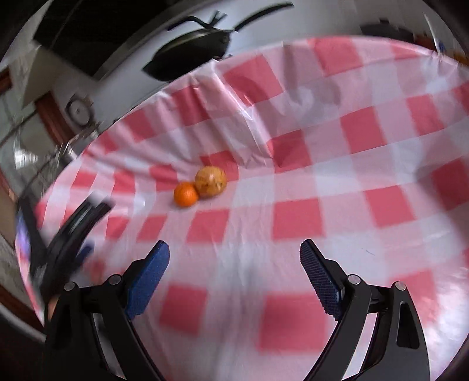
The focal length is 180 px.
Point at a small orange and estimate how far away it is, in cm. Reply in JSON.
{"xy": [185, 194], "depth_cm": 26.1}
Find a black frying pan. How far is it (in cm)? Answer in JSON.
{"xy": [193, 48], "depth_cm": 35.2}
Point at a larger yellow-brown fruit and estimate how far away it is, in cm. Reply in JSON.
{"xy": [210, 181], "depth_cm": 25.0}
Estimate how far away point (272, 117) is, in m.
0.219
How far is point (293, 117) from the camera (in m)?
0.211
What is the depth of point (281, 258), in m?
0.166
